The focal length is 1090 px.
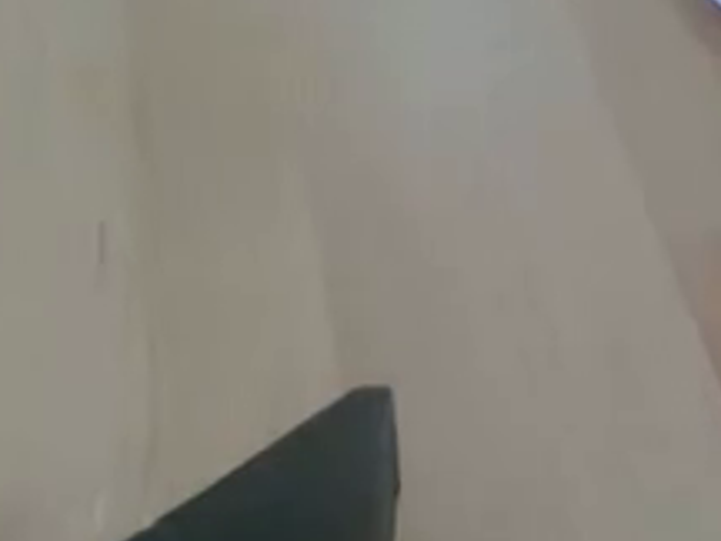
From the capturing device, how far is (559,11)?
362mm

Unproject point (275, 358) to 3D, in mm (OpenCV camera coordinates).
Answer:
(-21, 24, 299)

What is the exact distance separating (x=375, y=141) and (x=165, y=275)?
0.075m

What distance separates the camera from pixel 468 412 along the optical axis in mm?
282

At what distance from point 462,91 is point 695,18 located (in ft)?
0.277

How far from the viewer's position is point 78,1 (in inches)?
15.42

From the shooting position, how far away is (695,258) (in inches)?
11.77

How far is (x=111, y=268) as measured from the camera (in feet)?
1.059

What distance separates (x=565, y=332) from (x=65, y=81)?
186mm

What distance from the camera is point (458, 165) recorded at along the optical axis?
1.081 ft

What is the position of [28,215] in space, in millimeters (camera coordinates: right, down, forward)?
(-95, -16, 338)

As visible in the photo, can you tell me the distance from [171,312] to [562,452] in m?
0.115

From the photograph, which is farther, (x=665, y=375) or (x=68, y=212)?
(x=68, y=212)

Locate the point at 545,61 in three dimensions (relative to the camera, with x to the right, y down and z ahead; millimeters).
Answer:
(61, -68, 350)

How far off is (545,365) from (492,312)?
22mm

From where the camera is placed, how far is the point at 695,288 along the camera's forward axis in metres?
0.293

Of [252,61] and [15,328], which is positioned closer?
[15,328]

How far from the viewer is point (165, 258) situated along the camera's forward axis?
12.71 inches

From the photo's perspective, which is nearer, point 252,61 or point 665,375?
point 665,375

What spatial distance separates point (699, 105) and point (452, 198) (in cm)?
8.6

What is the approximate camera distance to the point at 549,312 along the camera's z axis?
296mm
